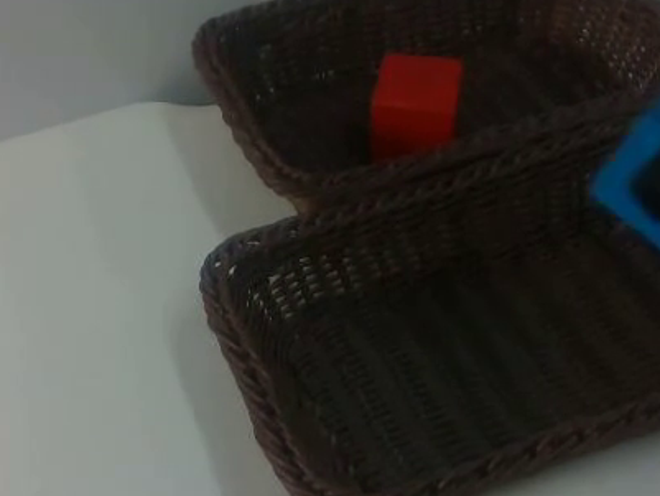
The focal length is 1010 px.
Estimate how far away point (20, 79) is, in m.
0.669
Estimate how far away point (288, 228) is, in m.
0.543
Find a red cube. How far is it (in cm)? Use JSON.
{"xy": [418, 86], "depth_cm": 60.5}
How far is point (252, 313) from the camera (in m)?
0.533
